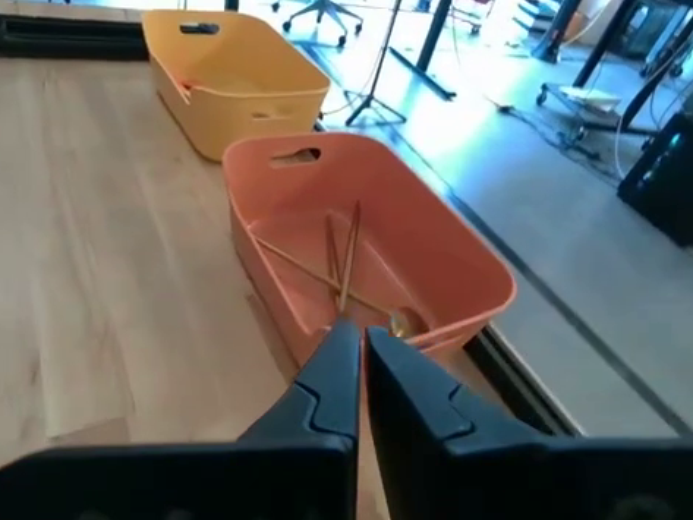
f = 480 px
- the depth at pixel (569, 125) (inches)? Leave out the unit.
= 125.6
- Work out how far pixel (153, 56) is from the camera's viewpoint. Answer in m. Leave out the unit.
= 0.480
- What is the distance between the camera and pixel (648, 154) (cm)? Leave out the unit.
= 251.2
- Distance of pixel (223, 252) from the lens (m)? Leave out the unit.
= 0.376
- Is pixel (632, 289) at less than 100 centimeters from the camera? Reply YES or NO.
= NO
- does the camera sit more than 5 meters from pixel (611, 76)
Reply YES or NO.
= NO
